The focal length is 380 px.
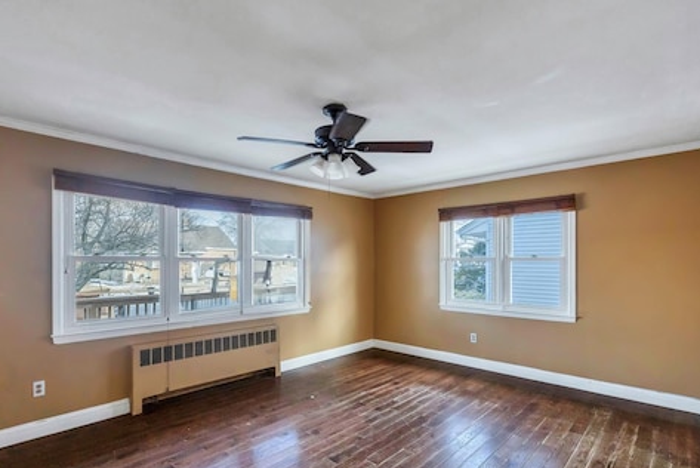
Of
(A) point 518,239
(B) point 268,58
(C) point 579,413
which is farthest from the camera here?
(A) point 518,239

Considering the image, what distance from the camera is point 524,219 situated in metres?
4.74

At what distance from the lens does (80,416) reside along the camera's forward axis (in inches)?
122

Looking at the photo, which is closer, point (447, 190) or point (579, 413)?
point (579, 413)

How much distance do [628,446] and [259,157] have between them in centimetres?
404

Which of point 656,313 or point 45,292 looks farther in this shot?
point 656,313

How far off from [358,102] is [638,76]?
1.66 m

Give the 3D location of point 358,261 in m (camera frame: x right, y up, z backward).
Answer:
(0.12, -0.44, -5.95)

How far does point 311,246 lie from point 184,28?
3.59 meters

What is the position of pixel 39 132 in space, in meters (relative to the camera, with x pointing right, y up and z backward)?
(-2.53, 0.82, -3.05)

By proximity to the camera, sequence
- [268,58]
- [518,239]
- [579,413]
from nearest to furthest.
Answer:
[268,58], [579,413], [518,239]

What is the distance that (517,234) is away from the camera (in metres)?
4.79

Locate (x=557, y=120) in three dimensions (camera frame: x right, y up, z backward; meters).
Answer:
(1.59, 0.86, -3.12)

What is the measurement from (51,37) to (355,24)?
149 centimetres

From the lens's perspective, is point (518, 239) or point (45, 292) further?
point (518, 239)

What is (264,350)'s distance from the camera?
440 cm

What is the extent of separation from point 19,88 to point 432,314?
493 centimetres

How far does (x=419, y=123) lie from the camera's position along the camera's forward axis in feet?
10.3

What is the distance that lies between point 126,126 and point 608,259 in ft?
15.7

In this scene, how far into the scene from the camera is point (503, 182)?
4914 mm

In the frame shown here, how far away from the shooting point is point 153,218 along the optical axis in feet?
12.3

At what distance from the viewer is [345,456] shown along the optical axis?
2693 millimetres

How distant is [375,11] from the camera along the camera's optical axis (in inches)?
68.6
